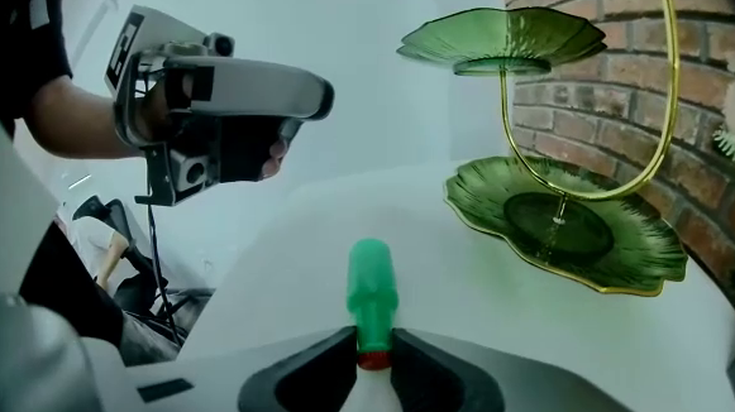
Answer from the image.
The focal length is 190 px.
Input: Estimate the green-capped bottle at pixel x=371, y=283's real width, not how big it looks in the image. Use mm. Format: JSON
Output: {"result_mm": 34}
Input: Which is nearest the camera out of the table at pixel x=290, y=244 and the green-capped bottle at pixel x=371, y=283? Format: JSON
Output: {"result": "green-capped bottle"}
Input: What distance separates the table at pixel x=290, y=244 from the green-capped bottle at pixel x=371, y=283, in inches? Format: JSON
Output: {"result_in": 6}
